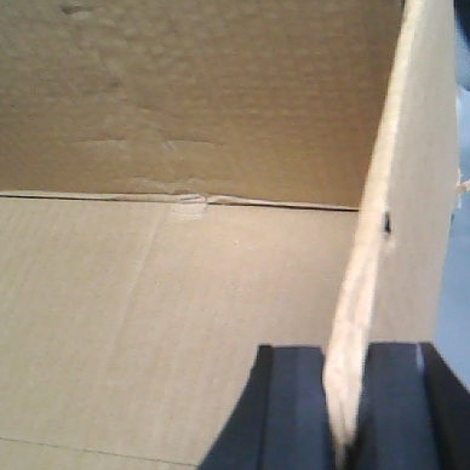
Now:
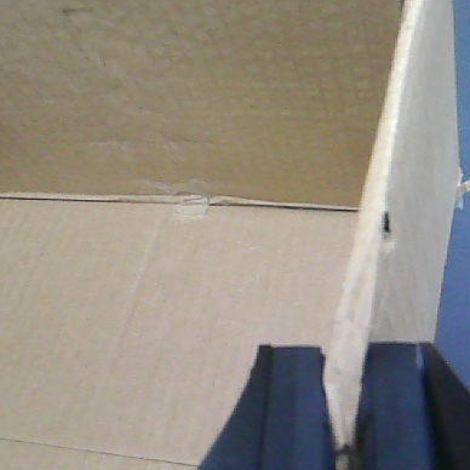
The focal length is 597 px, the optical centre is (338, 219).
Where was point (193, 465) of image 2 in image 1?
[192, 465]
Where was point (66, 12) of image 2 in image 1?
[65, 10]
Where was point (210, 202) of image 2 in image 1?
[208, 201]
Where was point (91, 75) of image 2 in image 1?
[90, 73]
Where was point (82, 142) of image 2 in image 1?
[81, 140]
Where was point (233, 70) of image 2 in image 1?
[233, 69]
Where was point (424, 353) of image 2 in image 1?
on the gripper
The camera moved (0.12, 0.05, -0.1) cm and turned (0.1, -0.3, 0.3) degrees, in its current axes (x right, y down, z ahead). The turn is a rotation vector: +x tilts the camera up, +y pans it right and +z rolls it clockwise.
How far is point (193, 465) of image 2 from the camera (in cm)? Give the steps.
Same point in image 1: (192, 465)
Lens distortion: small
With the camera's turn undone = (192, 465) rotated by (-0.1, 0.3, -0.3) degrees = (196, 467)
Parallax in x = 196 − 193 = 3 px, too small to triangulate
Depth ≈ 28.6 cm
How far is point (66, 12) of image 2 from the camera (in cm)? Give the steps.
Same point in image 1: (65, 10)
Lens distortion: small
With the camera's turn undone = (65, 10) rotated by (-0.1, 0.3, -0.3) degrees = (68, 13)
Parallax in x = 68 − 66 = 2 px, too small to triangulate
Depth ≈ 25.9 cm
